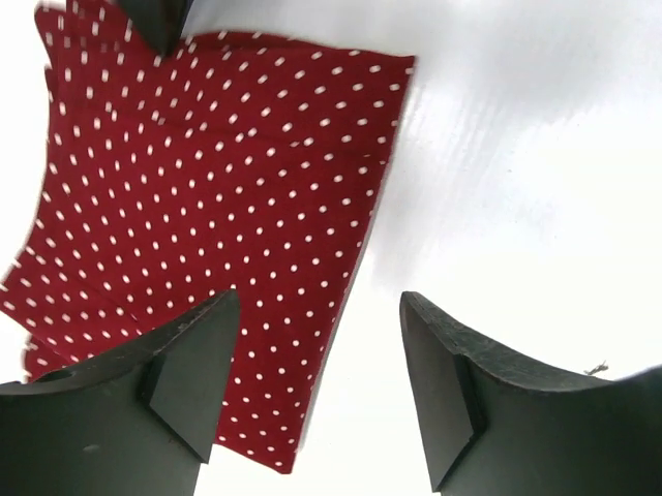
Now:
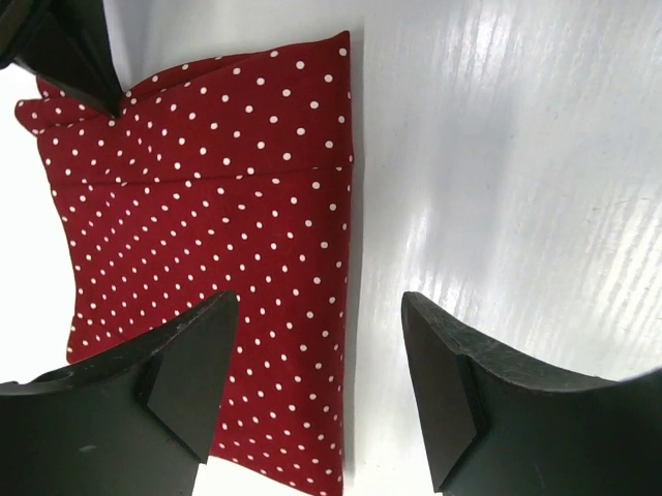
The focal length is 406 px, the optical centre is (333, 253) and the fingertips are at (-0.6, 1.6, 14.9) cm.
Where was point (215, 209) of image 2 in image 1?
[254, 168]
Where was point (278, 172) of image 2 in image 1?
[332, 149]
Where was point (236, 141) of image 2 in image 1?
[300, 113]
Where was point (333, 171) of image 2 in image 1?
[376, 163]
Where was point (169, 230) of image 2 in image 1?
[188, 179]
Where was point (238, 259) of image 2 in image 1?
[262, 222]
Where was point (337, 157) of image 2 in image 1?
[384, 152]
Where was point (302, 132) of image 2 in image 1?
[362, 123]
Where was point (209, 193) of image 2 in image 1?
[255, 152]
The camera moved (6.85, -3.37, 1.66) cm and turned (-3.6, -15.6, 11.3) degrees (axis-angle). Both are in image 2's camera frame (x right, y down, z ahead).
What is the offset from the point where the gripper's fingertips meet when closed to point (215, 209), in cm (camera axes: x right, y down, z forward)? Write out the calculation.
Match in image 1: (254, 168)
Lens distortion: small
With the camera's turn undone = (254, 168) rotated by (3.6, 15.6, -11.3) degrees = (347, 149)
Shift in x = 347 - 215 = 132 px
Pixels from centre = 347 - 333 = 14 px
Depth = (focal length * move right - pixels from centre * move ahead) / shift = (406 * 6.85 - 14 * 1.66) / 132 = (2781.1 - 23.24) / 132 = 2757.86 / 132 = 20.9 cm
Right of the camera = (x - centre x) * depth / focal length = (215 - 333) * 20.9 / 406 = -6.1 cm
Down from the camera = (y - centre y) * depth / focal length = (209 - 253) * 20.9 / 406 = -2.3 cm
From the fingertips = (right, down, depth) - fingertips = (-6.1, -2.3, 20.9) - (-0.6, 1.6, 14.9) = (-5.5, -3.9, 6.0) cm
Between the fingers? no
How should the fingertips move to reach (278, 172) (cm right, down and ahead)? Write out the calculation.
Match in image 1: (332, 149)
Lens distortion: small
With the camera's turn undone = (332, 149) rotated by (3.6, 15.6, -11.3) degrees = (421, 109)
Shift in x = 421 - 278 = 143 px
Pixels from centre = 421 - 333 = 88 px
Depth = (focal length * move right - pixels from centre * move ahead) / shift = (406 * 6.85 - 88 * 1.66) / 143 = (2781.1 - 146.08) / 143 = 2635.02 / 143 = 18.4 cm
Right of the camera = (x - centre x) * depth / focal length = (278 - 333) * 18.4 / 406 = -2.5 cm
Down from the camera = (y - centre y) * depth / focal length = (172 - 253) * 18.4 / 406 = -3.7 cm
From the fingertips = (right, down, depth) - fingertips = (-2.5, -3.7, 18.4) - (-0.6, 1.6, 14.9) = (-1.9, -5.3, 3.5) cm
Between the fingers? no
